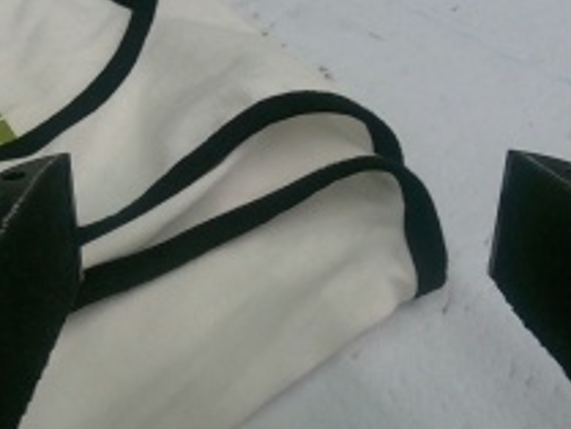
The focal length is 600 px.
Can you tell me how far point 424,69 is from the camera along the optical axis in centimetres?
21.9

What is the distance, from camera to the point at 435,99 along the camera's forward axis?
20.9cm

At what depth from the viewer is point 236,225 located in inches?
6.49

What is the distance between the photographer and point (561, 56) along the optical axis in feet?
0.75

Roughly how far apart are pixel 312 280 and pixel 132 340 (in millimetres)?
48

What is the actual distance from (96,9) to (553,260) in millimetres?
203

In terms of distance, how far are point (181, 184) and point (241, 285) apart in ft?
0.12

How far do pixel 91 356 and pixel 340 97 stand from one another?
11.1cm

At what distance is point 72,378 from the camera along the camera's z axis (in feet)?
0.45

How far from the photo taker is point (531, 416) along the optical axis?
14.3cm

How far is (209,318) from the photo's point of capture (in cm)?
14.8

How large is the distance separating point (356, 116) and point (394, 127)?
0.01 m

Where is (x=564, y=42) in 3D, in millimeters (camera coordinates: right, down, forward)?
(104, -65, 233)

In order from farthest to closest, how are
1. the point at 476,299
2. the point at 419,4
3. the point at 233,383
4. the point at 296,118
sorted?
the point at 419,4, the point at 296,118, the point at 476,299, the point at 233,383

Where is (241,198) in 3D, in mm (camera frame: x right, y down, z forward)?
(-13, -5, 172)

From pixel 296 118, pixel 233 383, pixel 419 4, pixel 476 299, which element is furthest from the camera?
pixel 419 4

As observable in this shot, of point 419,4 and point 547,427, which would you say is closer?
point 547,427

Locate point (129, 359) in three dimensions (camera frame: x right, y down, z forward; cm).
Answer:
(-3.8, 3.5, 14.0)

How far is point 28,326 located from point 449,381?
0.10 metres

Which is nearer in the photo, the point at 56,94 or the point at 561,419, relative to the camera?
the point at 561,419

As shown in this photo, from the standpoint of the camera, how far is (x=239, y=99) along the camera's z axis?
7.78 inches

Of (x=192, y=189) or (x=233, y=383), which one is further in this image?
(x=192, y=189)

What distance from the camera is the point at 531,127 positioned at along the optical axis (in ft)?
0.66
